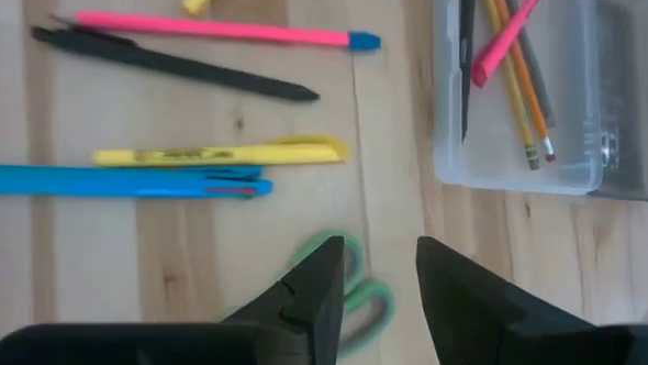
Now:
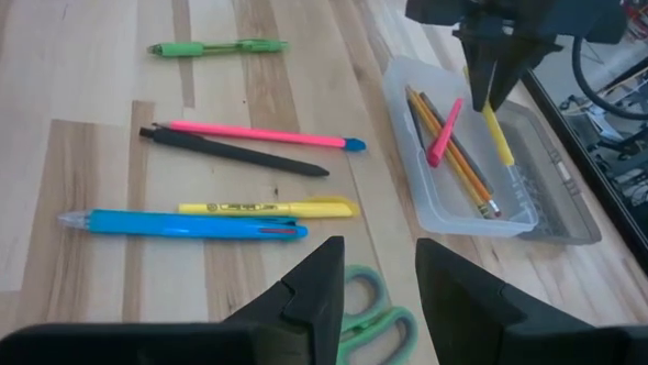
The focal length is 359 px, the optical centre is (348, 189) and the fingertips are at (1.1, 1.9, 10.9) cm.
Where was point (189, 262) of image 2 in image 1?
[116, 227]
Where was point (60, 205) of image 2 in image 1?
out of view
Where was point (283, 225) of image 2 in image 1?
[239, 182]
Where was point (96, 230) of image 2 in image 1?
out of view
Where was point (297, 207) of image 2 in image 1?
[262, 152]
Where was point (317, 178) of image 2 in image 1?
[302, 103]
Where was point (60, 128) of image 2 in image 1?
out of view
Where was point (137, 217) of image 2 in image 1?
[41, 173]
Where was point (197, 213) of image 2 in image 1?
[121, 166]
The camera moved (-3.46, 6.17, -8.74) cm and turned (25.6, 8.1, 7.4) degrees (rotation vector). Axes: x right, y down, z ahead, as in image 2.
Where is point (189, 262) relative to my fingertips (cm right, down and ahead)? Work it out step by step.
Same point in image 1: (116, 227)
Lens distortion: small
With the camera's turn undone = (116, 227) rotated by (-25.6, -8.1, -7.4) degrees = (-3, 476)
Disparity in y = 476 - 262 = 214 px
Pixels from centre = 476 - 189 = 287 px
Depth = (focal length * move down - pixels from centre * move ahead) / disparity = (359 * 6.17 - 287 * (-8.74)) / 214 = (2215.03 - (-2508.38)) / 214 = 4723.41 / 214 = 22.1 cm
Right of the camera = (x - centre x) * depth / focal length = (189 - 348) * 22.1 / 359 = -9.8 cm
Down from the camera = (y - centre y) * depth / focal length = (262 - 189) * 22.1 / 359 = 4.5 cm
From the fingertips = (right, down, depth) - fingertips = (-9.8, 4.5, 22.1) - (1.1, 1.9, 10.9) = (-10.9, 2.6, 11.2) cm
Is that point where the fingertips would close? no
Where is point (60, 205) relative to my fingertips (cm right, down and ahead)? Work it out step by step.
Same point in image 1: out of view, so can't triangulate
Estimated depth ~ 20.4 cm
Right of the camera ~ -16.6 cm
Down from the camera ~ 0.9 cm
From the fingertips = (right, down, depth) - fingertips = (-16.6, 0.9, 20.4) - (1.1, 1.9, 10.9) = (-17.7, -1.0, 9.5) cm
Is that point where the fingertips would close? no
